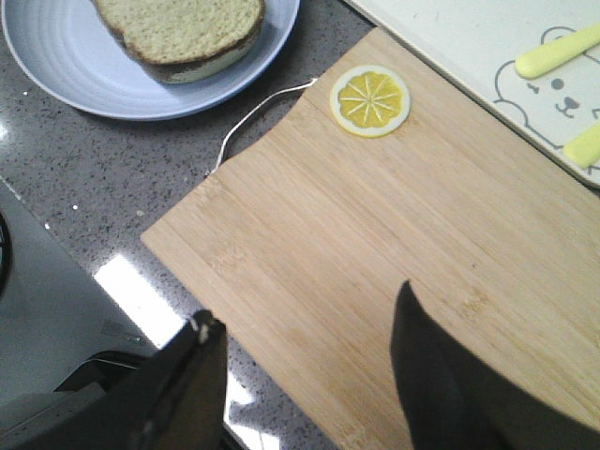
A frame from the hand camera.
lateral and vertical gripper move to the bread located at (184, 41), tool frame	left by 3.2 inches / up by 2.7 inches
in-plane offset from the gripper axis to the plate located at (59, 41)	left by 7.7 inches / up by 2.7 inches
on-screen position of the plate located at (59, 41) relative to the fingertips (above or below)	above
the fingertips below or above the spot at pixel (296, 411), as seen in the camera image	above
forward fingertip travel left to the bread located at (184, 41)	9.4 inches
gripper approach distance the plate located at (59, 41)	11.7 inches
